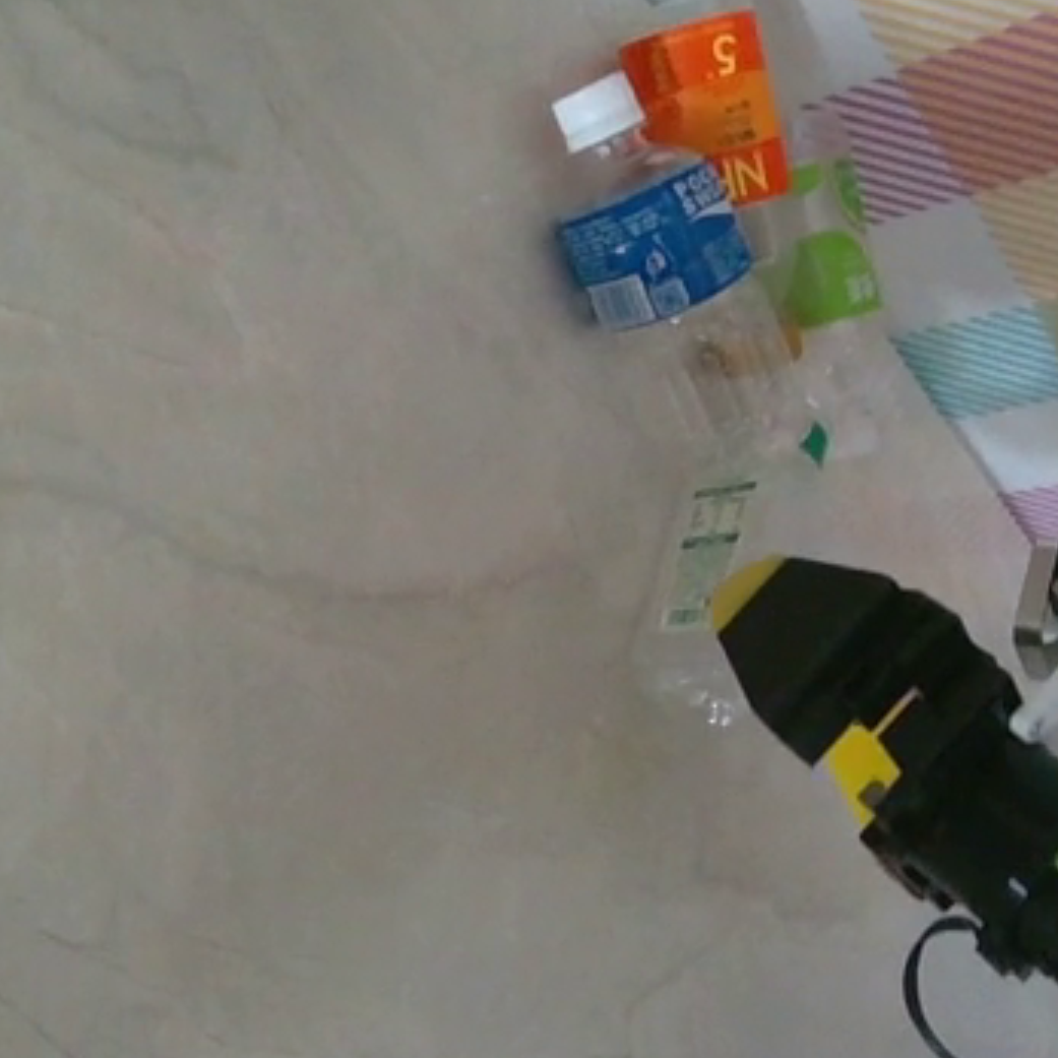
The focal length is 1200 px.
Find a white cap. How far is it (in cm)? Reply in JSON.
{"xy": [602, 108], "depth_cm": 44.3}
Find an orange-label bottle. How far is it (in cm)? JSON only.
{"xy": [696, 74], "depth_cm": 48.2}
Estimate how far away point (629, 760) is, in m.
0.472
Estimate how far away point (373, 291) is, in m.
0.403
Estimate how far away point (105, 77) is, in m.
0.337
